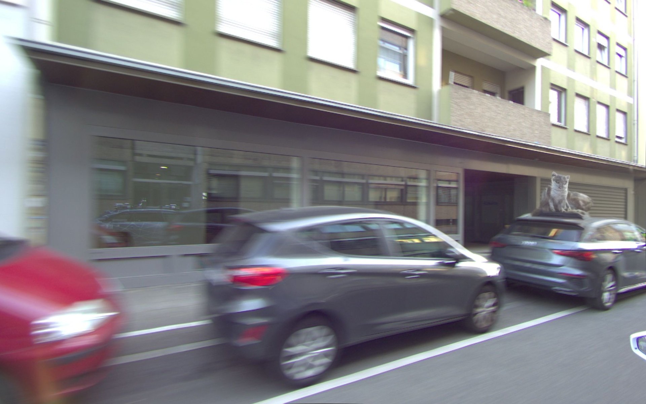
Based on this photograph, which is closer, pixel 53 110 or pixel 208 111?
pixel 53 110

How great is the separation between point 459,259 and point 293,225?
2180 millimetres

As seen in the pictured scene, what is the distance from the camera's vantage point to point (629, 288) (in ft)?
20.5

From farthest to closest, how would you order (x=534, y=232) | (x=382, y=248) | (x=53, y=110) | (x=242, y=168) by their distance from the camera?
(x=242, y=168)
(x=534, y=232)
(x=53, y=110)
(x=382, y=248)

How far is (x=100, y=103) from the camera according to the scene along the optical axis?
16.7 ft

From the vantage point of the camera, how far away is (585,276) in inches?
195

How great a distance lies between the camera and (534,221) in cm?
558

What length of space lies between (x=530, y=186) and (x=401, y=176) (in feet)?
15.4

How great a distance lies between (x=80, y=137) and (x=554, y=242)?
7427 mm

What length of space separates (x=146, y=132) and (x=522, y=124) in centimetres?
1046

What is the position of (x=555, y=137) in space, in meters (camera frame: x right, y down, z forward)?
(8.58, -2.39, 12.38)

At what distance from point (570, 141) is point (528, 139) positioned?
556 cm

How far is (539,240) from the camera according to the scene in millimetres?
5390

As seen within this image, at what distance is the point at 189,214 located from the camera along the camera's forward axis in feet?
35.1

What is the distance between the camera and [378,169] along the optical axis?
13822mm

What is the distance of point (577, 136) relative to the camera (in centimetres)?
1327

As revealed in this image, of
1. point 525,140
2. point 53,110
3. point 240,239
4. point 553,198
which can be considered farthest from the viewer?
point 553,198

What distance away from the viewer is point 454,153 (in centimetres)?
948

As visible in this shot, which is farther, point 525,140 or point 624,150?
point 624,150

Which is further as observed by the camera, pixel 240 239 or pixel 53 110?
pixel 53 110

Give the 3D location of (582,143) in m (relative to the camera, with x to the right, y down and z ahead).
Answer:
(10.51, -2.38, 13.52)

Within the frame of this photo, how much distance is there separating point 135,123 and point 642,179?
21.1 m

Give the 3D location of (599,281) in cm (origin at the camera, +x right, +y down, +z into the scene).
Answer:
(429, 117, 520)
